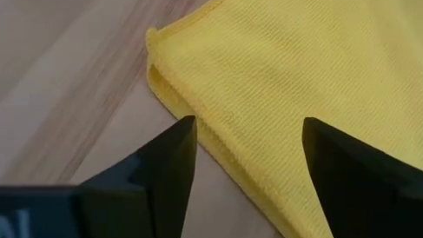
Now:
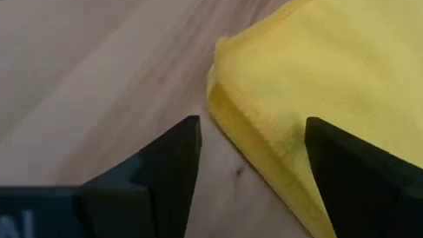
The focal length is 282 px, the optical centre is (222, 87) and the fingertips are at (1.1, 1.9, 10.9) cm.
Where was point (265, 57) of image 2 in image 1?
[193, 45]
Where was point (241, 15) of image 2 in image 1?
[172, 12]
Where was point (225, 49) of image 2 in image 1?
[155, 38]
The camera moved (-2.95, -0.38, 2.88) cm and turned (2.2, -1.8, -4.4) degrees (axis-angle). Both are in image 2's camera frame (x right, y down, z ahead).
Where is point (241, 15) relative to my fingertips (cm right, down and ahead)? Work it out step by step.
Same point in image 1: (172, 12)
Lens distortion: small
With the camera's turn undone = (172, 12) rotated by (-2.2, 1.8, 4.4) degrees = (187, 21)
Disparity in x = 187 - 241 = -54 px
Pixels from centre = 187 - 222 = -35 px
Depth = (focal length * move right - pixels from centre * move ahead) / disparity = (282 * (-2.95) - (-35) * 2.88) / (-54) = (-831.9 - (-100.8)) / (-54) = -731.1 / (-54) = 13.5 cm
Right of the camera = (x - centre x) * depth / focal length = (241 - 222) * 13.5 / 282 = 0.9 cm
Down from the camera = (y - centre y) * depth / focal length = (15 - 87) * 13.5 / 282 = -3.4 cm
From the fingertips = (right, down, depth) - fingertips = (0.9, -3.4, 13.5) - (1.1, 1.9, 10.9) = (-0.2, -5.3, 2.6) cm
Between the fingers? no
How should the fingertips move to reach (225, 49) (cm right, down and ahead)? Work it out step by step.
Same point in image 1: (155, 38)
Lens distortion: small
With the camera's turn undone = (155, 38) rotated by (-2.2, 1.8, 4.4) degrees = (168, 45)
Disparity in x = 168 - 225 = -57 px
Pixels from centre = 168 - 222 = -54 px
Depth = (focal length * move right - pixels from centre * move ahead) / disparity = (282 * (-2.95) - (-54) * 2.88) / (-57) = (-831.9 - (-155.52)) / (-57) = -676.38 / (-57) = 11.9 cm
Right of the camera = (x - centre x) * depth / focal length = (225 - 222) * 11.9 / 282 = 0.1 cm
Down from the camera = (y - centre y) * depth / focal length = (49 - 87) * 11.9 / 282 = -1.6 cm
From the fingertips = (right, down, depth) - fingertips = (0.1, -1.6, 11.9) - (1.1, 1.9, 10.9) = (-1.0, -3.5, 1.0) cm
Between the fingers? no
